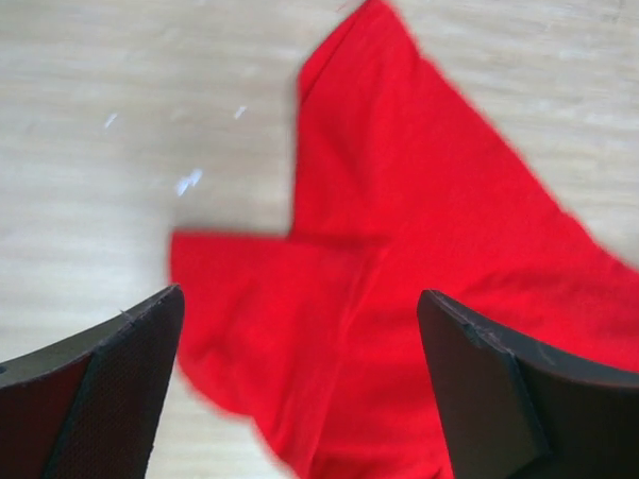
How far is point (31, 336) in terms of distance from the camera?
0.27 metres

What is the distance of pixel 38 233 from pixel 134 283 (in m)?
0.07

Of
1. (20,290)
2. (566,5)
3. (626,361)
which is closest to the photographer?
(20,290)

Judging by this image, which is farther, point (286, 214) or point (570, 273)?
point (570, 273)

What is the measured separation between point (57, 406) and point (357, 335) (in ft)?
0.80

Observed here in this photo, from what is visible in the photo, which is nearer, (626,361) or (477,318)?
(477,318)

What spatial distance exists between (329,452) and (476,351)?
252mm

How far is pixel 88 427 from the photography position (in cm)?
8.1

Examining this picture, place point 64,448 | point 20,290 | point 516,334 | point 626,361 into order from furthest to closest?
point 626,361 → point 20,290 → point 516,334 → point 64,448

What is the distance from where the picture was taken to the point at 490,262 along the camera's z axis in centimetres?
30.5

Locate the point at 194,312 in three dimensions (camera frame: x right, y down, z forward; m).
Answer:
(-0.086, 0.050, 0.284)

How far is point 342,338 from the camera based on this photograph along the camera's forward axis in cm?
30.0

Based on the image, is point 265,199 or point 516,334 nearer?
point 516,334

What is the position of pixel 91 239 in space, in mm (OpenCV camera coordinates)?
(-149, 0, 269)

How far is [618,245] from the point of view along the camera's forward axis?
1.052ft

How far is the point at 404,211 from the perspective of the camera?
11.45 inches

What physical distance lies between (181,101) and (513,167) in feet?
0.76

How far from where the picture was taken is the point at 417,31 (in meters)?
0.28

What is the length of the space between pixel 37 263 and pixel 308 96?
0.682 ft

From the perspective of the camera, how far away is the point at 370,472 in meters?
0.31

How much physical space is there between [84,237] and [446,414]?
0.25 m

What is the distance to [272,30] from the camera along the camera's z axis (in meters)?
0.27

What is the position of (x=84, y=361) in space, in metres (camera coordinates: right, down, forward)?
(-0.046, 0.024, 0.080)
